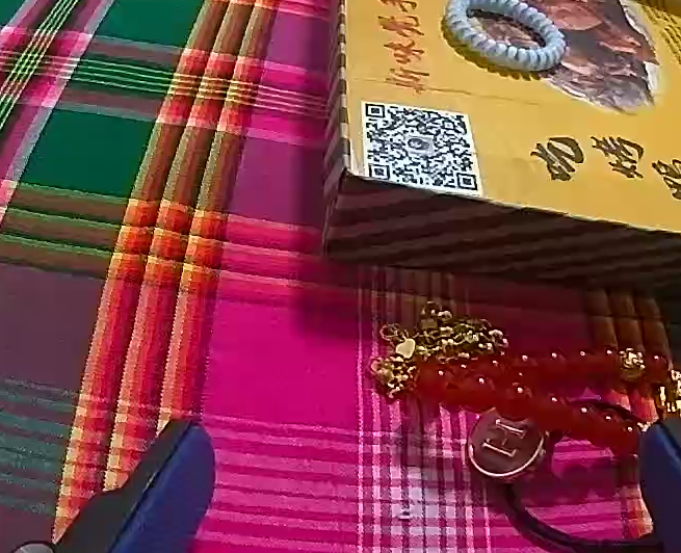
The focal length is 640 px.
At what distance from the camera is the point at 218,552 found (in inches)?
5.20

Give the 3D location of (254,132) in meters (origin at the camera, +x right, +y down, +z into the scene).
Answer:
(-0.029, -0.047, 0.206)

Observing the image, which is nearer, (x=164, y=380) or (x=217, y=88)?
(x=164, y=380)

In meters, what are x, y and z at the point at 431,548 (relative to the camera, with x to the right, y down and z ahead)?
(0.020, 0.064, 0.141)

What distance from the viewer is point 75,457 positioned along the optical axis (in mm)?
137

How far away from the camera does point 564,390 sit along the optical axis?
0.169 meters

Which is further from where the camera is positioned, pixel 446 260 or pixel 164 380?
pixel 446 260

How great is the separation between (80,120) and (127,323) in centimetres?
7.9

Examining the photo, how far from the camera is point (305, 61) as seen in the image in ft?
0.764

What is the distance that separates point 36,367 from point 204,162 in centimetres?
8.2

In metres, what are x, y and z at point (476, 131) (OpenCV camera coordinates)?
(0.048, -0.052, 0.222)

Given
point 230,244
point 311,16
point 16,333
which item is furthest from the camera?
point 311,16

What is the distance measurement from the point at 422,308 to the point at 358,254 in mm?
24

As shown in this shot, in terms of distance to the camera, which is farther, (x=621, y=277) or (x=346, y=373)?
(x=621, y=277)

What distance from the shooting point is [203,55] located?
0.736ft

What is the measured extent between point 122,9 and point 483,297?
0.179m

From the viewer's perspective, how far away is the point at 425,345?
0.170 m

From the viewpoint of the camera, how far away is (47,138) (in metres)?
0.188

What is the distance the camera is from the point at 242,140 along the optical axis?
0.203 meters

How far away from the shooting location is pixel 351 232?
17.0 centimetres

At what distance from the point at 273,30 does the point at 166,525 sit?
0.649ft

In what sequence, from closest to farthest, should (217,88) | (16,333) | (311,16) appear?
(16,333) < (217,88) < (311,16)
